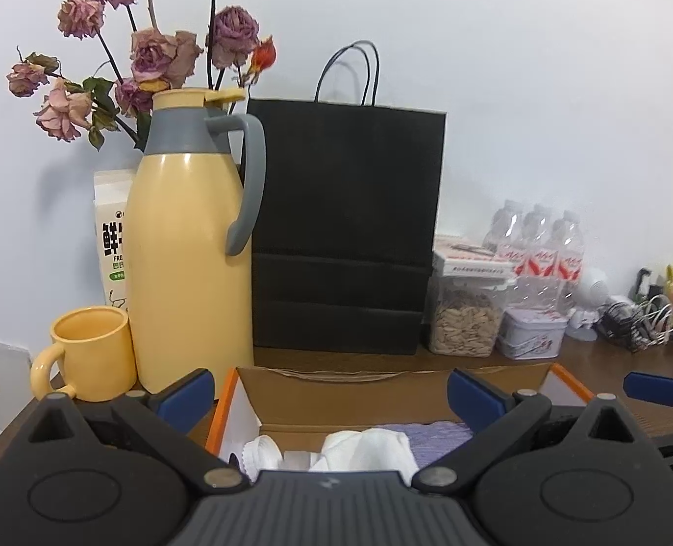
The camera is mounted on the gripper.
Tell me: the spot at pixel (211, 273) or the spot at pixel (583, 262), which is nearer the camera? It's the spot at pixel (211, 273).
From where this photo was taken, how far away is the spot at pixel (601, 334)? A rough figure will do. The camera is 23 inches from the spot at pixel (601, 334).
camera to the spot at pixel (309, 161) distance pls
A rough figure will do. Looks like 17 inches.
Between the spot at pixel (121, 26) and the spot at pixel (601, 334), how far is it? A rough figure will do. ~42 inches
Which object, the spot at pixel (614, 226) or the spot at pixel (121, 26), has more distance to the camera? The spot at pixel (614, 226) is deeper.
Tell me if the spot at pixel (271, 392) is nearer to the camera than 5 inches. No
